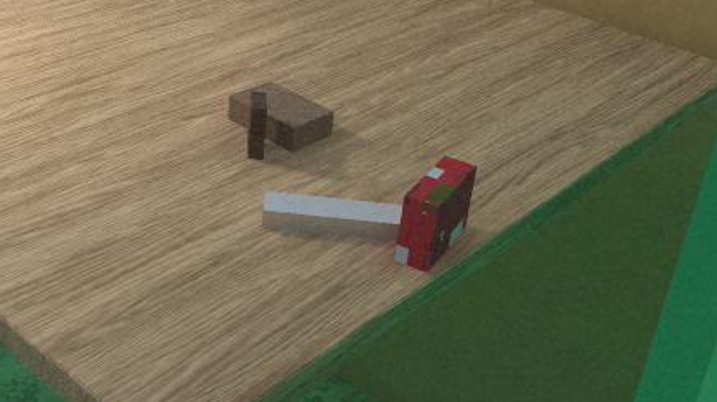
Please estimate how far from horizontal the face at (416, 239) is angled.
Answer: 90°
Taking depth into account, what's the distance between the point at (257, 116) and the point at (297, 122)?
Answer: 2.2 inches
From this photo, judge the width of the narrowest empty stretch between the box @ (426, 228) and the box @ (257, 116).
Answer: 7.1 inches
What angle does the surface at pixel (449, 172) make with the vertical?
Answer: 90°
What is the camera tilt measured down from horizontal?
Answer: 31°
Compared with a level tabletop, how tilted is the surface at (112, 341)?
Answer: 0°
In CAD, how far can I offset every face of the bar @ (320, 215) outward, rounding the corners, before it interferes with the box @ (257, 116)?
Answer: 3.5 inches
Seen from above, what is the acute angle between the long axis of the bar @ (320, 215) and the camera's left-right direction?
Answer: 0°
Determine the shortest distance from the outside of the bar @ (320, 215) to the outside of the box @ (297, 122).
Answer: 4.3 inches
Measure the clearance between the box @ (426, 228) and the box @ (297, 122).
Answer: 6.6 inches
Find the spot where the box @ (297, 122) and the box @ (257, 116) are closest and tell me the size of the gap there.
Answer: 0.3 inches
